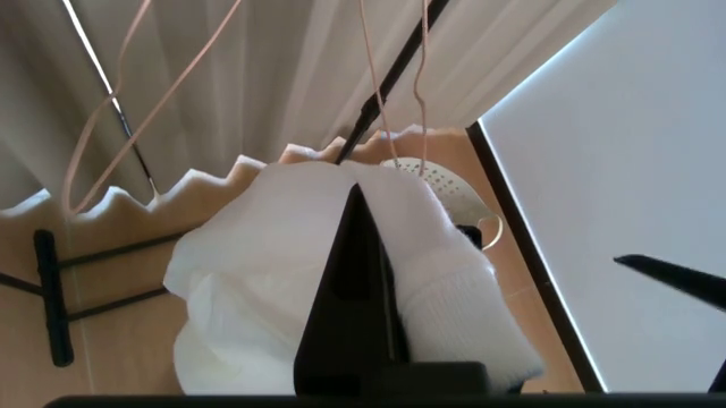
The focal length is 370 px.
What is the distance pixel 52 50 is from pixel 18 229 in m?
0.78

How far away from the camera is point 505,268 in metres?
1.65

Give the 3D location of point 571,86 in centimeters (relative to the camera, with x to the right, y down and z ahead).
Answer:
(78.7, -42.7, 136.0)

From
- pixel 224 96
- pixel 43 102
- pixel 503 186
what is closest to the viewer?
pixel 43 102

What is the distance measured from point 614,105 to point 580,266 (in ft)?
2.07

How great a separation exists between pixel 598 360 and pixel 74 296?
1897 mm

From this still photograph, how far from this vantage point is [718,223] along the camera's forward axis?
104.6cm

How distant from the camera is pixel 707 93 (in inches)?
39.99

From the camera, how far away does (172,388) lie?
3.642ft

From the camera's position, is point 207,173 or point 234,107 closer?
point 234,107

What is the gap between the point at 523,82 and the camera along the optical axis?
1539 mm

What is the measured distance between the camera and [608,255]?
135.9cm

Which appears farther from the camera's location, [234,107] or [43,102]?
[234,107]

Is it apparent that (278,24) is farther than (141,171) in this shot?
No

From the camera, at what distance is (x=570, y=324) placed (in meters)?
1.55

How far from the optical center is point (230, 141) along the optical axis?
1224 mm

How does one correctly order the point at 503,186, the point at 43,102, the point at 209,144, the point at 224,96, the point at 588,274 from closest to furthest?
the point at 43,102 < the point at 224,96 < the point at 209,144 < the point at 588,274 < the point at 503,186

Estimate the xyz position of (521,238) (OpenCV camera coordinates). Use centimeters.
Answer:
(75.2, 16.7, 170.2)

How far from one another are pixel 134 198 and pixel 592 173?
1.61 meters

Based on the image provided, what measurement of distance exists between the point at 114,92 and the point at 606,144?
1475mm

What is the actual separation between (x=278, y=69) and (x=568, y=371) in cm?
163.2

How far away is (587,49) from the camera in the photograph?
128.1 cm

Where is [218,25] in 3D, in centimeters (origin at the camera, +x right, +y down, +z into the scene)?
(-28.4, -36.1, 75.5)
